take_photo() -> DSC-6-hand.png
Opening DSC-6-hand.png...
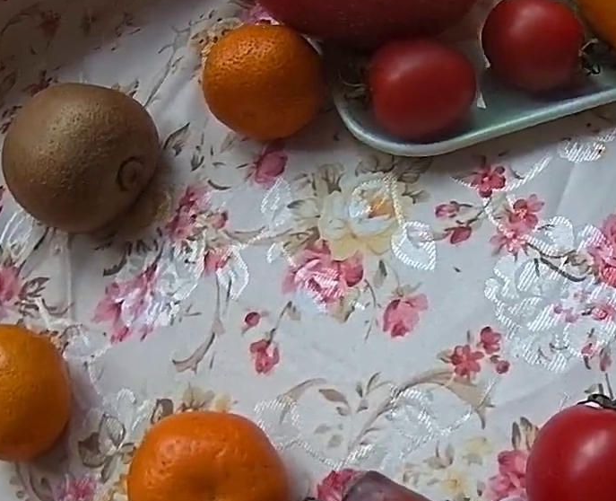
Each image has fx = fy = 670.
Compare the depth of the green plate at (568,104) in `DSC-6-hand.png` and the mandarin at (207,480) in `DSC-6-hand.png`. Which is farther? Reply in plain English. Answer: Looks like the green plate.
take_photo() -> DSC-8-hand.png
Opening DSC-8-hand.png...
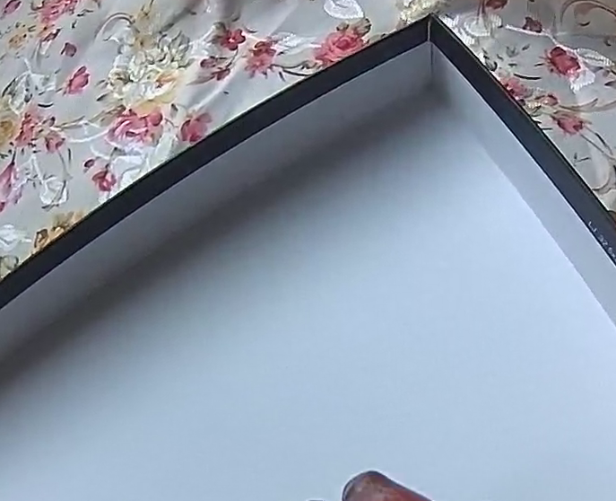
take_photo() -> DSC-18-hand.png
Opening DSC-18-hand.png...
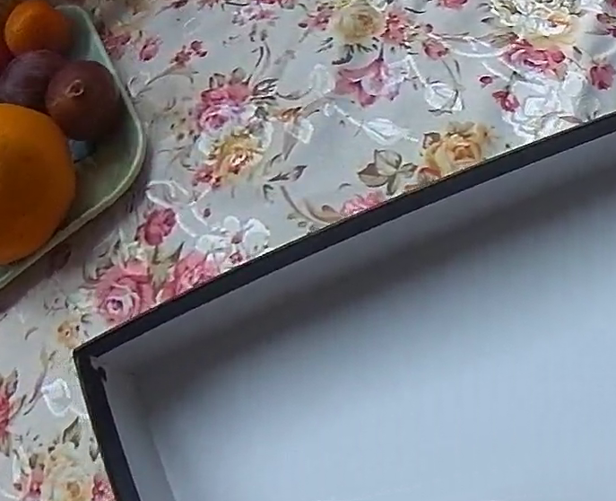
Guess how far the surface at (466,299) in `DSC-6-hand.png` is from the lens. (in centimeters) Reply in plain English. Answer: Estimated at 19.4cm.
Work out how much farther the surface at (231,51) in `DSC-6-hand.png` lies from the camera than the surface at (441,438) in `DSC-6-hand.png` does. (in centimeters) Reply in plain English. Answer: Around 2.9cm, I think.
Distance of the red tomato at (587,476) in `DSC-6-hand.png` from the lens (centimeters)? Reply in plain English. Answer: The camera is 14.0cm from the red tomato at (587,476) in `DSC-6-hand.png`.
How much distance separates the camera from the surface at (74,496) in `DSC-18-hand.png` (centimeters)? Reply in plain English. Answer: Approximately 24.9cm.
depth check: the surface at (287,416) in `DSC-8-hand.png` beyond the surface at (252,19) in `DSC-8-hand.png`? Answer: no
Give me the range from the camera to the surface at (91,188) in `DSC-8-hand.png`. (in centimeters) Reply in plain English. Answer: Roughly 27.8cm from the viewpoint.
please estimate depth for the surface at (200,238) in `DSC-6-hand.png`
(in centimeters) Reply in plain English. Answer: I'd say 22.4cm.
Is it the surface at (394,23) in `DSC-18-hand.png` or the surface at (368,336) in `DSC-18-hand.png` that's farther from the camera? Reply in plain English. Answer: It would be the surface at (394,23) in `DSC-18-hand.png`.
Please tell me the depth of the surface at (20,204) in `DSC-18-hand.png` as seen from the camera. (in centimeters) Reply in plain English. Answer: It's about 25.9cm away.
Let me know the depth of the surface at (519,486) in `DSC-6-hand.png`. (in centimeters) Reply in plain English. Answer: The surface at (519,486) in `DSC-6-hand.png` sits about 16.8cm away.
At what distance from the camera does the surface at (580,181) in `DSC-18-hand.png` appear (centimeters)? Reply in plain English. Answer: 24.2cm.
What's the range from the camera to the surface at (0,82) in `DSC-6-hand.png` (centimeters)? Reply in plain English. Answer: Roughly 29.1cm from the viewpoint.
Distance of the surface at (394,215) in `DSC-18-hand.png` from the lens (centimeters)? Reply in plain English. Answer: Estimated at 22.4cm.
